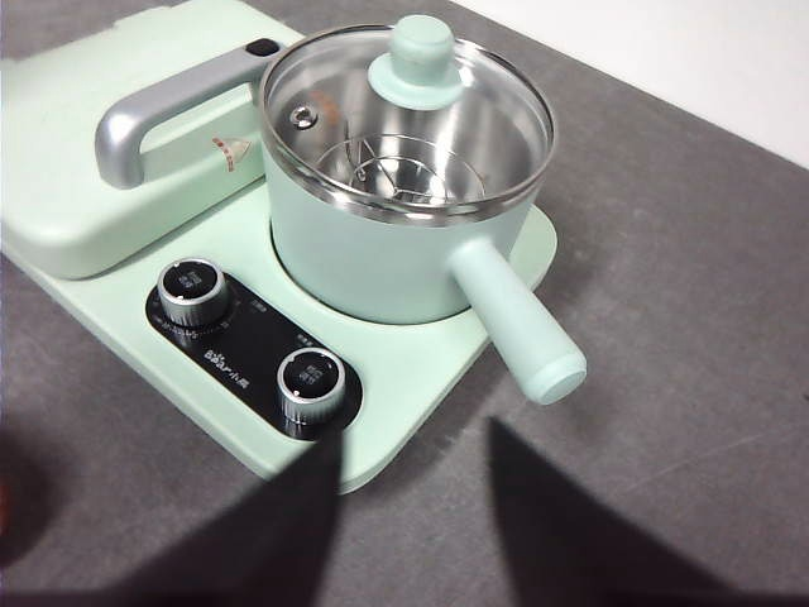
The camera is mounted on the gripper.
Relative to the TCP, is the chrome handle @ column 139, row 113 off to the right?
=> no
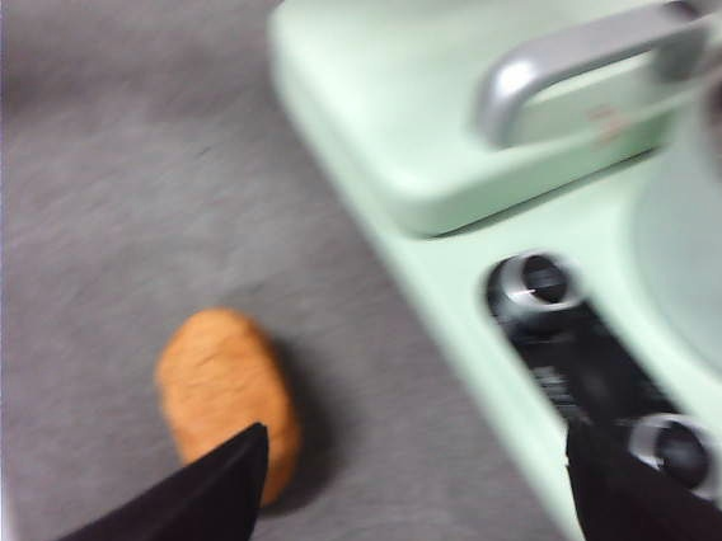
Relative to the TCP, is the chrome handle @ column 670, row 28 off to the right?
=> yes
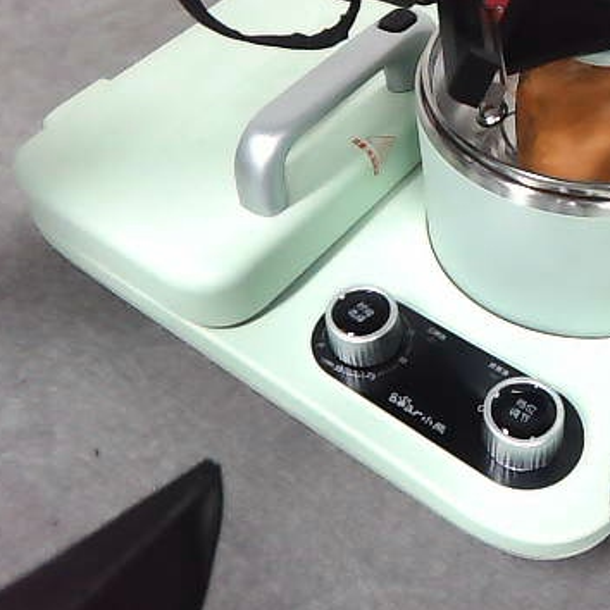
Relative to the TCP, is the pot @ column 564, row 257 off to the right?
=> yes
